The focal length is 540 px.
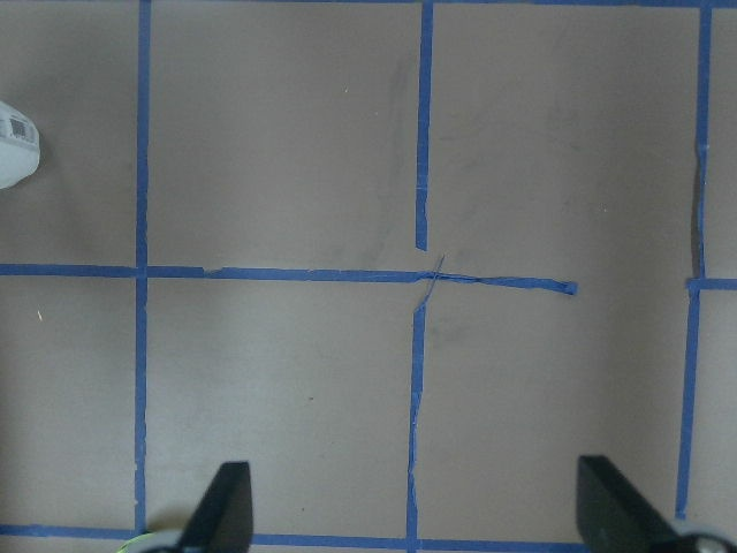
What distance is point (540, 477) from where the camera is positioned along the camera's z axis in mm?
469

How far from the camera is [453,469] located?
470mm

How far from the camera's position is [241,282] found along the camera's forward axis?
467 mm

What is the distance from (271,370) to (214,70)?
263 millimetres

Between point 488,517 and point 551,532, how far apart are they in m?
0.056

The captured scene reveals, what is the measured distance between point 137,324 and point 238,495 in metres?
0.379

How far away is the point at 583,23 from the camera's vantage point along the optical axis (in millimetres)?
452

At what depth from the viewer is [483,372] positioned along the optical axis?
1.529 ft

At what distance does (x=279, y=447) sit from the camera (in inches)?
18.60

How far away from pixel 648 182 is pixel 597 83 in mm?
95

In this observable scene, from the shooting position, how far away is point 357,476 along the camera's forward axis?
0.472 m

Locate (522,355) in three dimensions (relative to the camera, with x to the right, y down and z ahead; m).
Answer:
(0.132, 0.067, 0.465)

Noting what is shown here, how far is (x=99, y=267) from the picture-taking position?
46.8 centimetres

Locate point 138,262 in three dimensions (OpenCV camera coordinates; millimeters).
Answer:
(-202, -14, 467)

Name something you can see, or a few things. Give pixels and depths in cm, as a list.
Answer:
- tube (13,144): 41.2 cm
